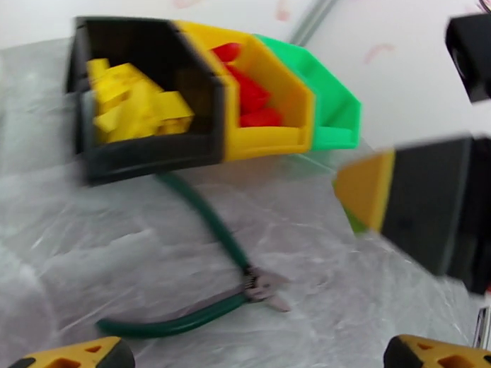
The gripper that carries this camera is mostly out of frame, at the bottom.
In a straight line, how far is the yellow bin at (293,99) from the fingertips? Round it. 29 cm
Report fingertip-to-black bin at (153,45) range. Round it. 32 cm
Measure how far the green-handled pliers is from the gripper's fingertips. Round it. 13 cm
